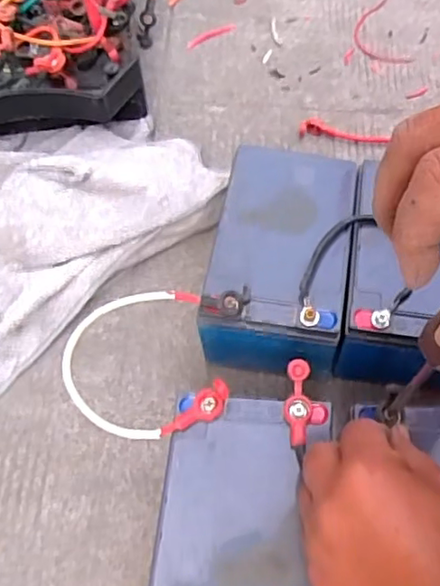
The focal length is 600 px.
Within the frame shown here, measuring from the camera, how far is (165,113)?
0.63 meters

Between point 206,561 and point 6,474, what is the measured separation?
0.20m

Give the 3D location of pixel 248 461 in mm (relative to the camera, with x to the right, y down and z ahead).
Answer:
(19, 100, 367)

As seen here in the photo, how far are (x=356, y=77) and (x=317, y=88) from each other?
0.05 metres

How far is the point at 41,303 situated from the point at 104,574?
0.679ft

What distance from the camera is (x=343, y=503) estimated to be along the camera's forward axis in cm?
28.3

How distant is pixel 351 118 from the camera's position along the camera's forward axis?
0.61 m

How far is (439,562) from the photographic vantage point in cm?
25.9

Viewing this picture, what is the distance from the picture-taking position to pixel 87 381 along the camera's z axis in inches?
20.01

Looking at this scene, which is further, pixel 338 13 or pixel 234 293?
pixel 338 13

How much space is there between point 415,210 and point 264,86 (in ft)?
1.62

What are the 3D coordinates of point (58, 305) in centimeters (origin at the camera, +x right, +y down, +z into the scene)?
(-12.7, 0.9, 51.7)

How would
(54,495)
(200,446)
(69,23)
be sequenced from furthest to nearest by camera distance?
(69,23) → (54,495) → (200,446)

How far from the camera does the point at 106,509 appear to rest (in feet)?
1.50

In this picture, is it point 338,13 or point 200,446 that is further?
point 338,13

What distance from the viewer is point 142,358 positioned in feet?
1.67

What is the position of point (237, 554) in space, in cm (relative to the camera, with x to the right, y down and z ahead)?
(1.2, 14.4, 34.3)

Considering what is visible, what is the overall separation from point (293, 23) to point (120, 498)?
1.735 ft

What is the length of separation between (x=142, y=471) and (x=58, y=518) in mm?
65

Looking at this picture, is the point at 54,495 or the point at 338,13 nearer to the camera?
the point at 54,495

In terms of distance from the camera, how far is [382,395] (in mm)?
479

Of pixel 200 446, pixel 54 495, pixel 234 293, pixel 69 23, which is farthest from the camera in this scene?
pixel 69 23

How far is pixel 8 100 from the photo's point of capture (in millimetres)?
538
